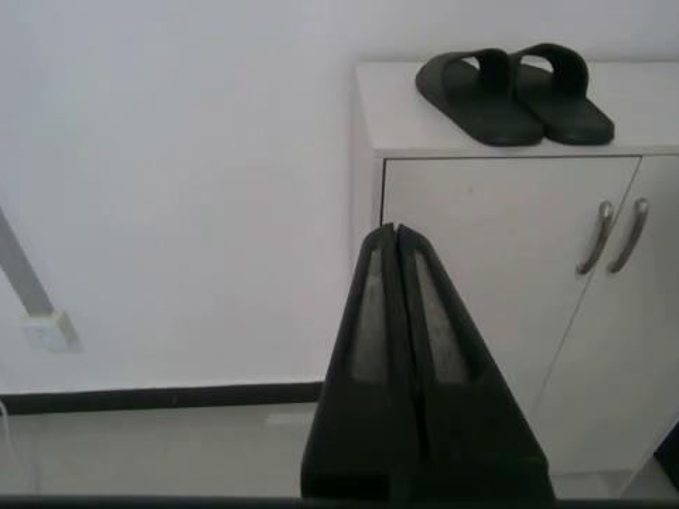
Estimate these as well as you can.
which one closer to camera, the spot at (116, 400) or the spot at (137, 26)?
the spot at (137, 26)
Which has the lower depth value, the spot at (260, 84) or the spot at (378, 176)?
the spot at (378, 176)
Tell me the distance from the camera to the spot at (235, 58). No need to be exact.
about 577 millimeters
which is nearer, the spot at (597, 71) or the spot at (146, 402)
the spot at (597, 71)
Could you tell me how far apart the spot at (116, 400) and the spot at (378, 176) really are? No need to be exact.
about 814 millimeters
Now find how far the spot at (235, 58) is from the spot at (146, 402). No need to be exact.
about 702 millimeters
